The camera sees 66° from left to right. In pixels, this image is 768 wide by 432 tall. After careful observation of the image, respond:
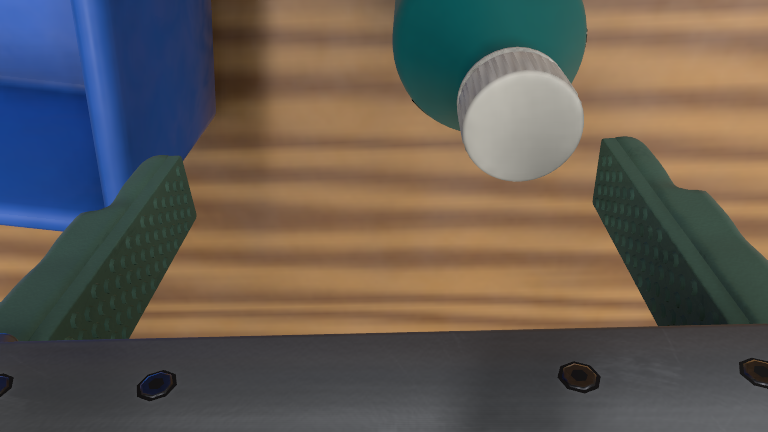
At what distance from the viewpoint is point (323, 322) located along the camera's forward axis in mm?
476

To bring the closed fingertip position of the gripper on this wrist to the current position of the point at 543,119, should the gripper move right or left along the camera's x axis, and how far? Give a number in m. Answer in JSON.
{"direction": "right", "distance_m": 0.037}

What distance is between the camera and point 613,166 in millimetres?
147

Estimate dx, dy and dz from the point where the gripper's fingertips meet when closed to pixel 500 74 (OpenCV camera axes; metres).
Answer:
(0.026, -0.023, -0.022)

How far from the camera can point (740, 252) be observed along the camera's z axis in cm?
10.9

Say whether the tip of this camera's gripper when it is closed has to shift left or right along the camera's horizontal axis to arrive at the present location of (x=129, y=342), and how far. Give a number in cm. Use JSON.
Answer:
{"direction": "left", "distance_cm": 3.5}

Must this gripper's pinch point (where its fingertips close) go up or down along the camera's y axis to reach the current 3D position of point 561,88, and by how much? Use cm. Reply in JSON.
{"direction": "up", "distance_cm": 2.0}

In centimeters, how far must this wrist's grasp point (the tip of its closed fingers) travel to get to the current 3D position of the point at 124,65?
13.7

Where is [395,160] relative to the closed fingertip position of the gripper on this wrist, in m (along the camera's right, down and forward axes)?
(0.006, -0.027, 0.234)

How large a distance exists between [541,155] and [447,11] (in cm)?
6.1

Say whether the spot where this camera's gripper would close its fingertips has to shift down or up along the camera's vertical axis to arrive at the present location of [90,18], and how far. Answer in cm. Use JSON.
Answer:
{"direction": "up", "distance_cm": 6.1}

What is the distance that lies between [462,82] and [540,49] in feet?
0.09

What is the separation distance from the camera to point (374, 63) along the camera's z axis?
0.36m

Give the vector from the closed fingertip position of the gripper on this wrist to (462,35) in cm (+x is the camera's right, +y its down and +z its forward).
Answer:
(2.2, -4.3, 1.3)

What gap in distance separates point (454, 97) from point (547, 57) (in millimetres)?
35

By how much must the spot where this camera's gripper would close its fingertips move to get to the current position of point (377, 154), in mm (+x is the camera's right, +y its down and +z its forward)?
(-6, -31, 232)

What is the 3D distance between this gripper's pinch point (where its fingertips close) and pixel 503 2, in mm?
64

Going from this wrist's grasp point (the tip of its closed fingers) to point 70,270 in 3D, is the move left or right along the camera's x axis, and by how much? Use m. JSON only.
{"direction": "left", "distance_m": 0.062}

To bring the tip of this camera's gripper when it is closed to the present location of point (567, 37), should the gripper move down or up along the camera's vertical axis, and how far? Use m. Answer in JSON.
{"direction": "up", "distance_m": 0.045}

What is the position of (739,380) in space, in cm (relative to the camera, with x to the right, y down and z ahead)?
(4.0, 1.9, 6.8)
